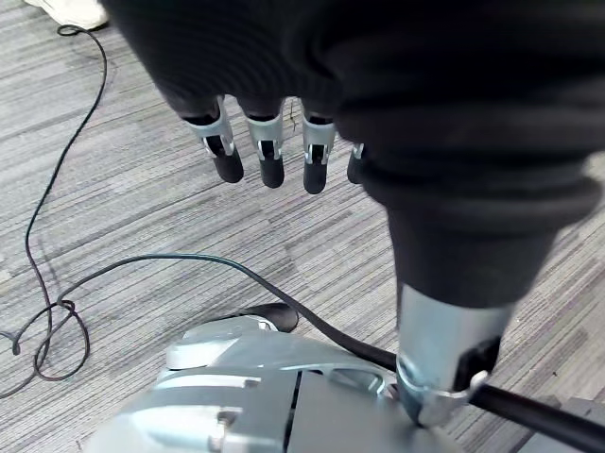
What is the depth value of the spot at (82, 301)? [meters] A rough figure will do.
~0.50 meters.

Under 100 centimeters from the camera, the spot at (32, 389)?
Yes.

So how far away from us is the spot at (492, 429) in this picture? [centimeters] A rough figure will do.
~55 centimeters.

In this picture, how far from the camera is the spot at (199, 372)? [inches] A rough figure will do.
~5 inches.

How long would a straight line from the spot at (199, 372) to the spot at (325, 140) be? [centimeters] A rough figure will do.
~15 centimeters.

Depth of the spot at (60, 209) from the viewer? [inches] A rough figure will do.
~21 inches.

